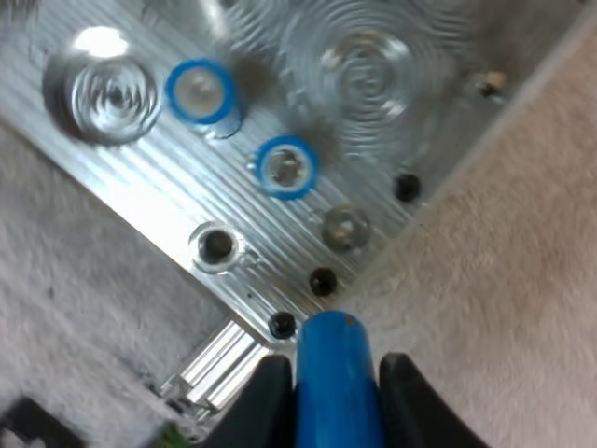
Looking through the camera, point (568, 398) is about 11 in away.
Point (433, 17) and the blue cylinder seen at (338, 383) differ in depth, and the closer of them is the blue cylinder seen at (338, 383).
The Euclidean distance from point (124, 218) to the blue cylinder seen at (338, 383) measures 5 in.
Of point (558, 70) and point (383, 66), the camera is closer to point (383, 66).
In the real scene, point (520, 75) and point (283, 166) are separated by 4 in, point to point.
